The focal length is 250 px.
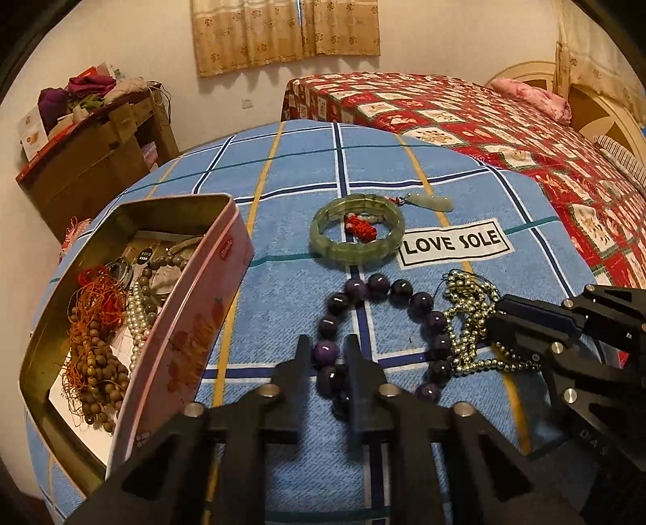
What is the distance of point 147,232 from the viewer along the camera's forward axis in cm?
19.2

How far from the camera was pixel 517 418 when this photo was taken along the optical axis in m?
0.08

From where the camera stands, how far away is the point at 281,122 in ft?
1.08

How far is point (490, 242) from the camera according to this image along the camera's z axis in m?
0.16

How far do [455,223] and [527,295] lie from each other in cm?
8.0

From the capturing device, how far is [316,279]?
6.08 inches

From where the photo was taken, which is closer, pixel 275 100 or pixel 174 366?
pixel 174 366

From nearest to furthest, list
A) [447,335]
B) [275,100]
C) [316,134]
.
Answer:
1. [447,335]
2. [316,134]
3. [275,100]

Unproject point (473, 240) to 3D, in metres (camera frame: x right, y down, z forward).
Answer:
(0.112, -0.028, 0.162)

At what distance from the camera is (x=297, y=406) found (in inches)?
2.89

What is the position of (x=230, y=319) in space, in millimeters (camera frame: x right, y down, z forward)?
(-58, 25, 142)

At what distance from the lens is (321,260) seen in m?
0.16

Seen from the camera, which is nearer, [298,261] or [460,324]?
[460,324]

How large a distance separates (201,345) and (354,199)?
0.470ft

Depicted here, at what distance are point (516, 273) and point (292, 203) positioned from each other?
7.23 inches

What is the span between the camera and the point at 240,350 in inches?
5.05

